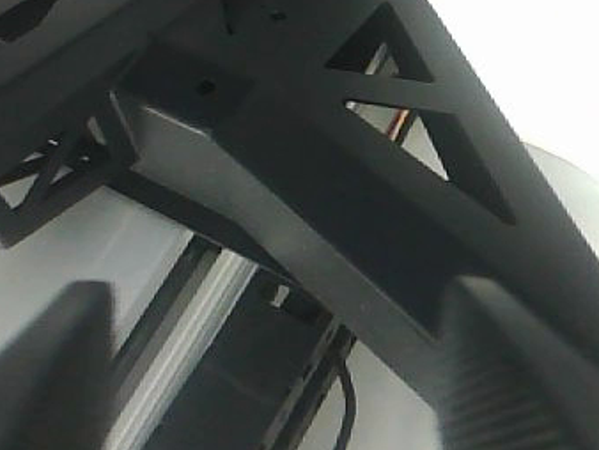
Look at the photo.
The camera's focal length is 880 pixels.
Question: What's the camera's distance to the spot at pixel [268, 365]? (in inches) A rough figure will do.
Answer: 14 in

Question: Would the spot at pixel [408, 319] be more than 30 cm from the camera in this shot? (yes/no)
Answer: no

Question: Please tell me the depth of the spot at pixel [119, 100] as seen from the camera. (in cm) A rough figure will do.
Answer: 32 cm

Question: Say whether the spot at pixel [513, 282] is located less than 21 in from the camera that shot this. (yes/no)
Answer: yes

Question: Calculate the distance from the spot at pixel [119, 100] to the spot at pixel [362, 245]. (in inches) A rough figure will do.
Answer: 5 in

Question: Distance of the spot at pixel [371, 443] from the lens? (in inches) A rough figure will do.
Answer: 17 in

